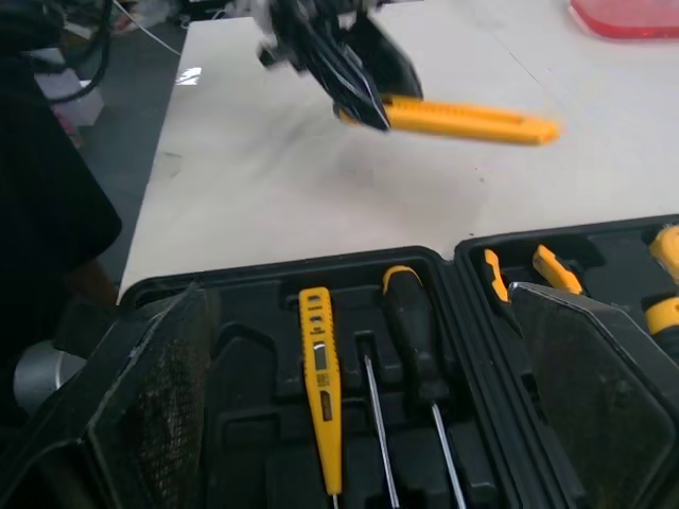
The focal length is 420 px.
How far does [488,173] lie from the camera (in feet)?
1.091

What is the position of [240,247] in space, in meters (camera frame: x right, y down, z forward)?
(-0.070, -0.004, 0.294)

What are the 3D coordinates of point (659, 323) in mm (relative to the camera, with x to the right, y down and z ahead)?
(166, 36, 213)

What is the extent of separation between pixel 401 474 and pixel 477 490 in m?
0.032

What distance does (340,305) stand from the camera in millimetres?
244

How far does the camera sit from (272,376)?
0.717 feet

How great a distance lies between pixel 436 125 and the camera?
23.3 centimetres

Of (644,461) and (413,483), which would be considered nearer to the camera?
(644,461)

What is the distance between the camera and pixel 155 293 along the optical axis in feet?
0.799

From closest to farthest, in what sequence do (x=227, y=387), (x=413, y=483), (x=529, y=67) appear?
1. (x=413, y=483)
2. (x=227, y=387)
3. (x=529, y=67)

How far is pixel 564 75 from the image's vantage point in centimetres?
44.1

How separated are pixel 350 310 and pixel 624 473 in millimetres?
181

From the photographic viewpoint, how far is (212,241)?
0.984 ft

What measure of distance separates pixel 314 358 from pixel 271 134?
0.244m

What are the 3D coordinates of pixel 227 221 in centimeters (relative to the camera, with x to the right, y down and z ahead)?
(-8.4, -2.5, 31.3)

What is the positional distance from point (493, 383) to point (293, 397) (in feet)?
0.322

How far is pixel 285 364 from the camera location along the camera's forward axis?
0.217 meters

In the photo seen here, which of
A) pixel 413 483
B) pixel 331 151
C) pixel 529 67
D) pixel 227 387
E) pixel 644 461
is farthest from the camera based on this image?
pixel 529 67

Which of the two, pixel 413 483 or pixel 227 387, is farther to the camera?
pixel 227 387

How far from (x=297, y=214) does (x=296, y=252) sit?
0.039m

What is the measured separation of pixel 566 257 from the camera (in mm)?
254

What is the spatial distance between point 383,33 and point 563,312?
0.764 ft

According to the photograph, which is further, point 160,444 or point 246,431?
point 246,431
